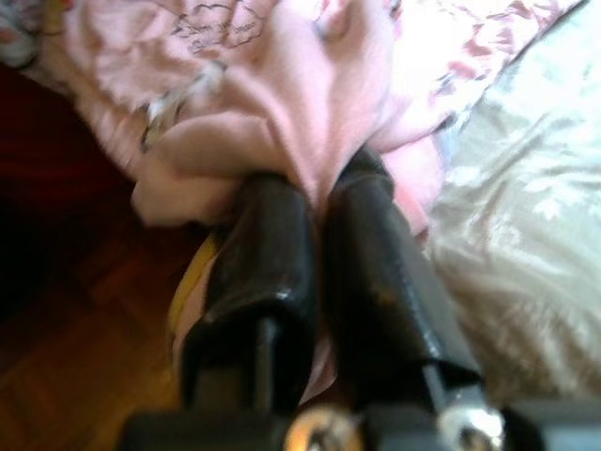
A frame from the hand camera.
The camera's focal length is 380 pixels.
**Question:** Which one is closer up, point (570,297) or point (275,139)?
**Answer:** Point (275,139).

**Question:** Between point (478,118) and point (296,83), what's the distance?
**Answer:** 16.9 inches.

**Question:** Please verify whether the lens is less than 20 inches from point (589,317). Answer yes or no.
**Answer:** Yes.

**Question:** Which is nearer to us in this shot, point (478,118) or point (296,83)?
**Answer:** Point (296,83).

